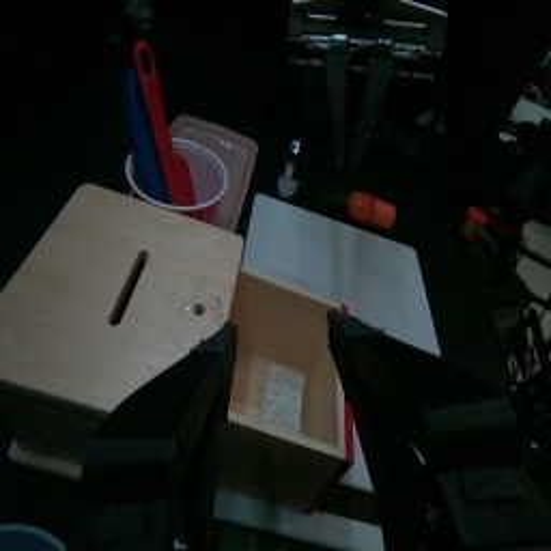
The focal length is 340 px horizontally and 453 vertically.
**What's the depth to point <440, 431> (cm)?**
7.2 centimetres.

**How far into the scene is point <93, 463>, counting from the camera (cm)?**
6.9 centimetres.

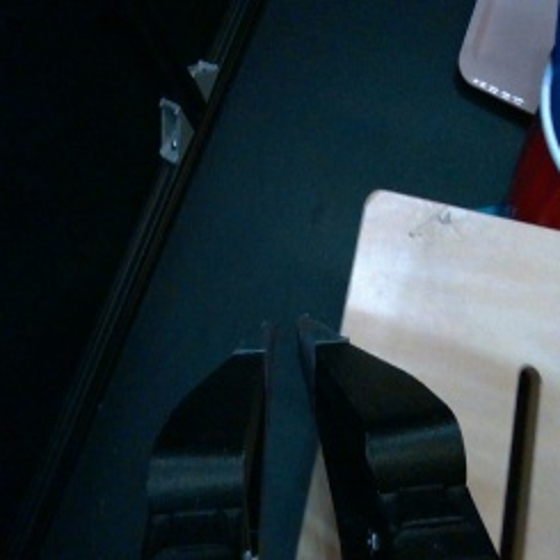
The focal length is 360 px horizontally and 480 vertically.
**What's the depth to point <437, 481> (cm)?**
7.1 centimetres.

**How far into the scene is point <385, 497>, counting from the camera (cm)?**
7.0 centimetres.

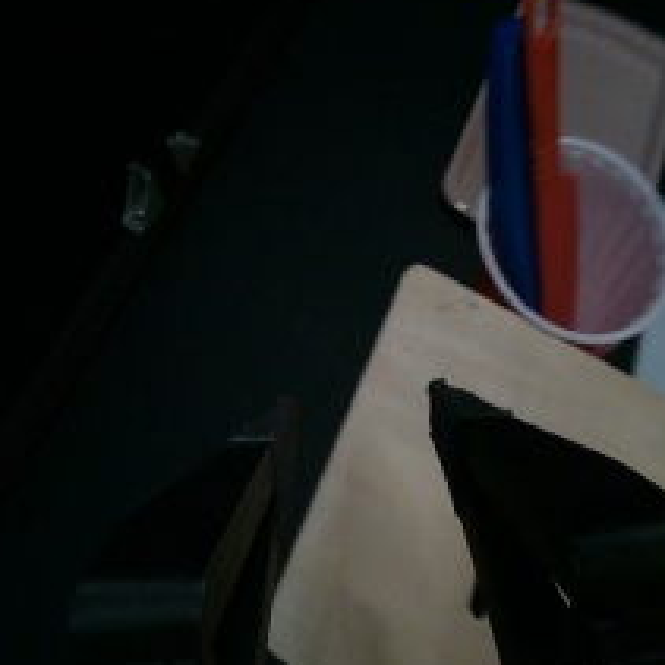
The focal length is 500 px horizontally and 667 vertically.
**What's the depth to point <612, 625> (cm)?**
6.9 centimetres.

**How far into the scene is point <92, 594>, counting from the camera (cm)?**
7.1 centimetres.

